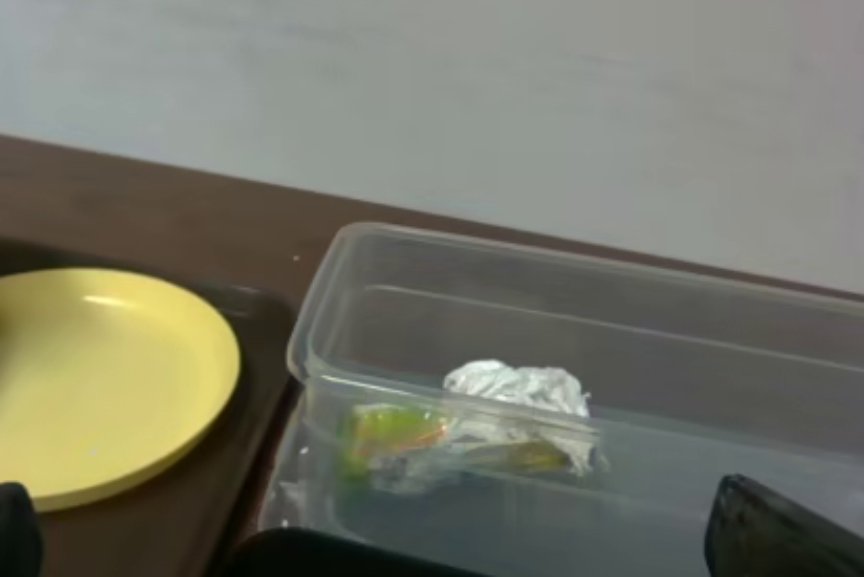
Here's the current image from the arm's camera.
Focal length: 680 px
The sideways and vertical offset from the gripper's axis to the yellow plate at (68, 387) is 16 centimetres left and 12 centimetres down.
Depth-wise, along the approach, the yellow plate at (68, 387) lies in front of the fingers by 23 centimetres.
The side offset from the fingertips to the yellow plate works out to 16 centimetres left.
